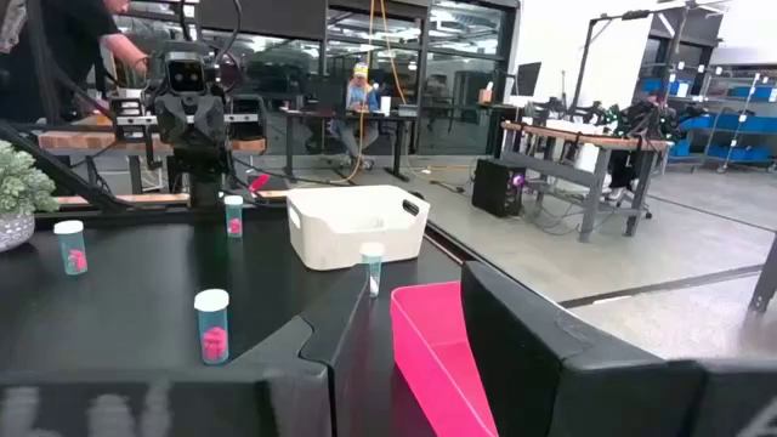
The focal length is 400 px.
Q: Is the gripper to the right or left of the white cap seen at <211, 299> in the image?
A: right
Q: If the gripper has to avoid the white cap seen at <211, 299>, which way should it move vertically in the image, up or down?
A: up
Q: Which horizontal way, in image terms, does the bright red plastic bin seen at <432, 352> need to be moved to align with the gripper?
A: left
